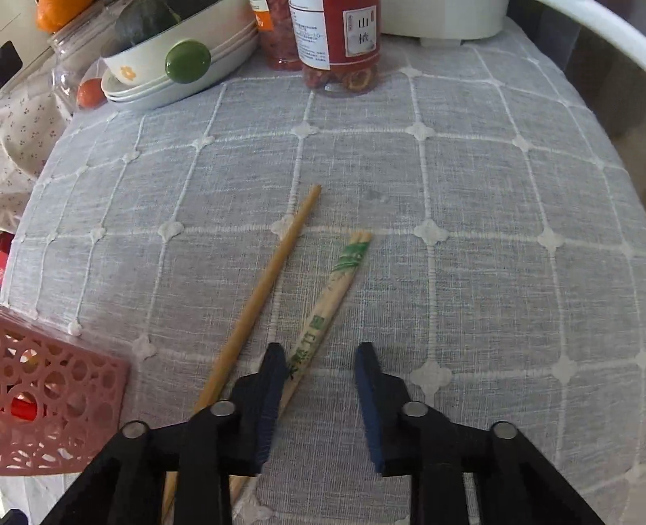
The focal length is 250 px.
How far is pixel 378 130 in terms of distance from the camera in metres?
0.17

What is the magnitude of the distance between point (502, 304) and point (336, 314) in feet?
0.27

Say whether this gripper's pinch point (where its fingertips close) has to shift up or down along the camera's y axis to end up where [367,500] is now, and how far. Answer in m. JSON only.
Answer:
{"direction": "down", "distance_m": 0.063}

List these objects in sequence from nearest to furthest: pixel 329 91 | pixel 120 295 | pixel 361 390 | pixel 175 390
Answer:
pixel 361 390
pixel 175 390
pixel 120 295
pixel 329 91

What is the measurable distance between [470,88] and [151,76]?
0.823ft

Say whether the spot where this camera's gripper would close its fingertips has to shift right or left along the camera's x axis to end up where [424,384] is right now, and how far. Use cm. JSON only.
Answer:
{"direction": "right", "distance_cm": 4.2}

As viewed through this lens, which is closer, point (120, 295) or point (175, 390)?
point (175, 390)

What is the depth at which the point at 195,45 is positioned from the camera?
13.3 cm

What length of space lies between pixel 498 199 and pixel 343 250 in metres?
0.09

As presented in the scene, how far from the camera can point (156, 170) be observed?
180 millimetres

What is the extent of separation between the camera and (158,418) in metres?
0.12

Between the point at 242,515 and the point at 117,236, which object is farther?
the point at 117,236

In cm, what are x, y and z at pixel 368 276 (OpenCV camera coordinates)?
(2.1, 0.2, 13.6)

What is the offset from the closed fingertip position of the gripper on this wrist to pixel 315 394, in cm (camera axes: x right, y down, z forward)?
(-0.5, 1.7, -1.0)

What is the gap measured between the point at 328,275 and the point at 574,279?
0.14 m

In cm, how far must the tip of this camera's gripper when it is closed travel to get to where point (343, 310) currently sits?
2.0

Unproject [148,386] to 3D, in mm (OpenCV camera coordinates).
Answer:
(-92, 61, 127)

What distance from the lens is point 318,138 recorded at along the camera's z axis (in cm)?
17.0

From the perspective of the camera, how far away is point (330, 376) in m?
0.12

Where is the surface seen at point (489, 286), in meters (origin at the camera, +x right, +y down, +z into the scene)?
(0.080, 0.007, 0.126)

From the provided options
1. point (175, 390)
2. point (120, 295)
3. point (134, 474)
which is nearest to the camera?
point (134, 474)

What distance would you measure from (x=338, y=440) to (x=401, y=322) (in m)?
0.06

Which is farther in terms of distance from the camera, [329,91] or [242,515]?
[329,91]

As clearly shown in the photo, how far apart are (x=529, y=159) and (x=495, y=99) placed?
0.06m

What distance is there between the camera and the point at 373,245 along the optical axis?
141 mm

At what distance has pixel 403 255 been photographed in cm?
13.8

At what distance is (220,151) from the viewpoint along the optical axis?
0.18m
